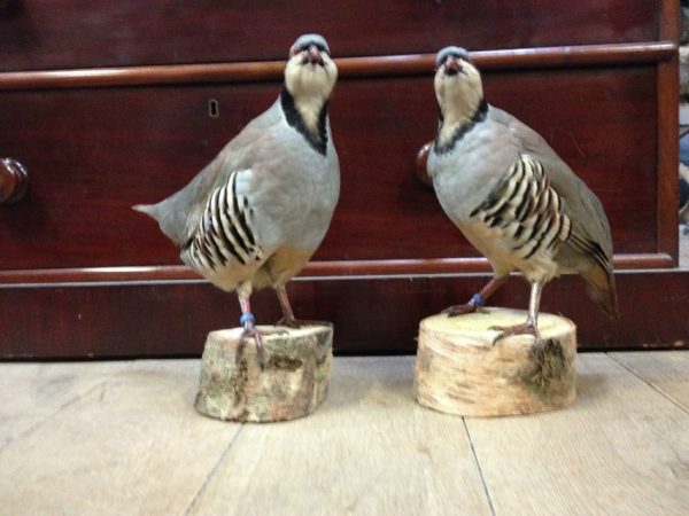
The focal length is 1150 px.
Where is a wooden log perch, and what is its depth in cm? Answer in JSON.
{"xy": [495, 366], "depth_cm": 98.2}
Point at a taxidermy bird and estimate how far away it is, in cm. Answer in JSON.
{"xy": [263, 190], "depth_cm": 99.4}
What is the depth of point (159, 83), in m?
1.222
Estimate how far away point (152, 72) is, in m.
1.217
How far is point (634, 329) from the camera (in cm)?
122.9
